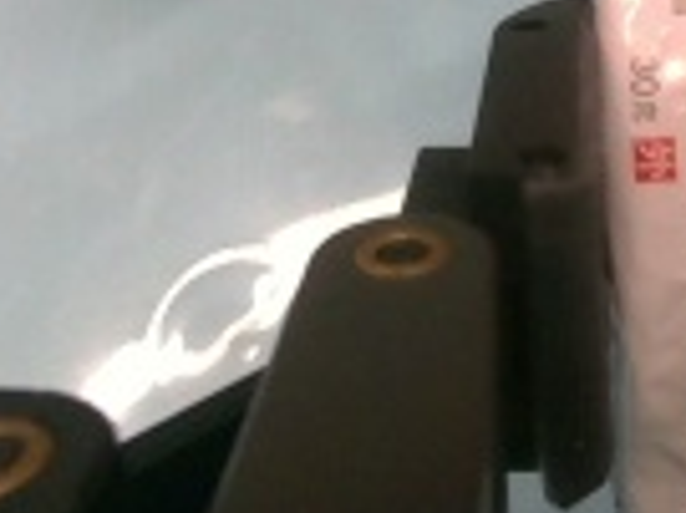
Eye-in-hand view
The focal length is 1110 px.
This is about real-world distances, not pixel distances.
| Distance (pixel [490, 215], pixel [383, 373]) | 0.02m |
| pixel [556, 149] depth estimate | 0.08m |
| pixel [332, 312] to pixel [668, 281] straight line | 0.03m |
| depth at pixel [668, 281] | 0.08m |
